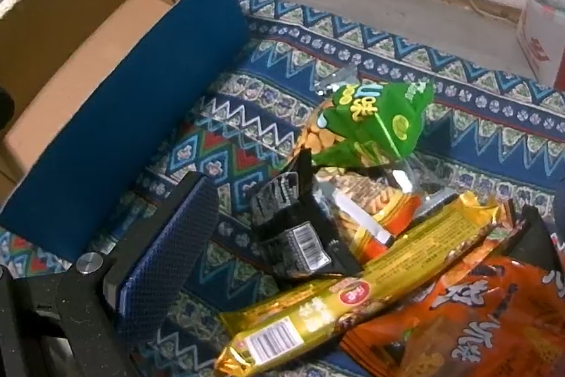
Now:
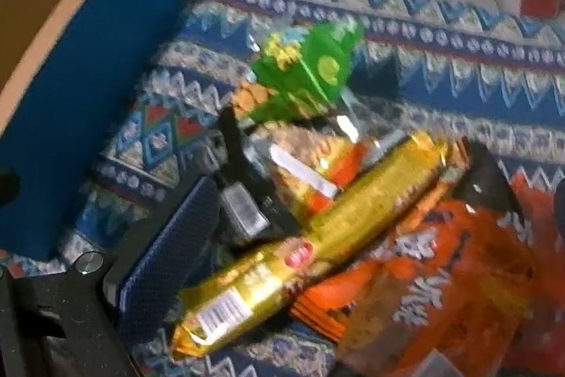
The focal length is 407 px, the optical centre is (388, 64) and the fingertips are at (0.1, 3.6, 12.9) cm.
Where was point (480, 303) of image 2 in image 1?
[525, 347]
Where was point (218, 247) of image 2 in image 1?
[263, 276]
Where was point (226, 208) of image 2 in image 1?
[291, 243]
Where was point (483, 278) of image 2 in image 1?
[525, 326]
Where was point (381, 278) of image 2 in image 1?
[437, 320]
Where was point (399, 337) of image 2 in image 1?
[457, 371]
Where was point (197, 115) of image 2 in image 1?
[255, 148]
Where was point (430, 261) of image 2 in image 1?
[480, 308]
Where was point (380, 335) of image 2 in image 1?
[441, 369]
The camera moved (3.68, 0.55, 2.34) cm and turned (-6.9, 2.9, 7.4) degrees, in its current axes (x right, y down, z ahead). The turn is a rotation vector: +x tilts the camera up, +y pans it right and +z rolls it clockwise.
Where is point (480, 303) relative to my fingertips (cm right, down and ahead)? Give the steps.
In image 1: (525, 347)
Lens distortion: too large to triangulate
Estimated depth ≈ 16.6 cm
Right of the camera ≈ 4.4 cm
Down from the camera ≈ 11.3 cm
From the fingertips = (right, down, depth) − fingertips = (4.4, 11.3, 16.6) − (0.1, 3.6, 12.9) = (4.3, 7.7, 3.7) cm
Would closing now pinch that exact spot? no
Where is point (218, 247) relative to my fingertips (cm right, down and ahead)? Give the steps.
In image 1: (263, 276)
Lens distortion: too large to triangulate
Estimated depth ≈ 27.3 cm
Right of the camera ≈ -13.2 cm
Down from the camera ≈ 14.1 cm
From the fingertips = (right, down, depth) − fingertips = (-13.2, 14.1, 27.3) − (0.1, 3.6, 12.9) = (-13.3, 10.5, 14.4) cm
Would closing now pinch that exact spot? no
